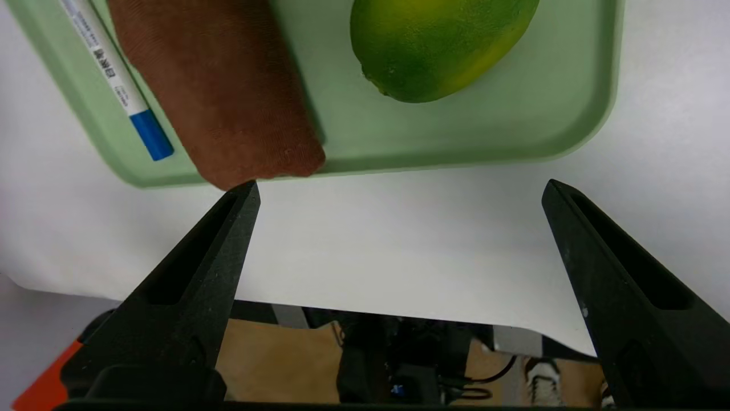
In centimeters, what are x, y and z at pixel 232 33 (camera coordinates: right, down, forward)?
(-6.7, -8.7, 18.3)

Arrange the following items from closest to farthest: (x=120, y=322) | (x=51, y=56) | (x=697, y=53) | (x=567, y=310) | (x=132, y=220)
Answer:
(x=120, y=322) < (x=697, y=53) < (x=567, y=310) < (x=51, y=56) < (x=132, y=220)

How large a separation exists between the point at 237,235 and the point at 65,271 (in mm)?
550

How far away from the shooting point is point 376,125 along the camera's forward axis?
22.9cm

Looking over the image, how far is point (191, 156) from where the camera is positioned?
0.228m

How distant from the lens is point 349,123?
23.4 cm

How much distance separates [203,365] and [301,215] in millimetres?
218

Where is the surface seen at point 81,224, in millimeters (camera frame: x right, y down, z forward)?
(-326, 18, 417)

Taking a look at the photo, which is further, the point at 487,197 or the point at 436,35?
the point at 487,197

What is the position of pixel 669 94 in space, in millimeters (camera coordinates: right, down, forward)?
(141, -53, 171)

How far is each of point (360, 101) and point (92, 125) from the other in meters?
0.249

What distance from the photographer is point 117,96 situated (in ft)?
0.895

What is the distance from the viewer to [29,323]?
0.569m

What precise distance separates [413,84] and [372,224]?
136 millimetres

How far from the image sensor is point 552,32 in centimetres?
17.3

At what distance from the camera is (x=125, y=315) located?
0.068 metres

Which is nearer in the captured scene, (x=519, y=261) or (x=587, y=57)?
(x=587, y=57)

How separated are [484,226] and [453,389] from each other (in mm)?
362

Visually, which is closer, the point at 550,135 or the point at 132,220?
the point at 550,135

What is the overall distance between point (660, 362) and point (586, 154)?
156mm

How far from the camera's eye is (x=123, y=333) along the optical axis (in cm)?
6.5

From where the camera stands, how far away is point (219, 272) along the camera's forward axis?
0.086 m

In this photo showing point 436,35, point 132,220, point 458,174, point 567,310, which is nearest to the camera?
point 436,35
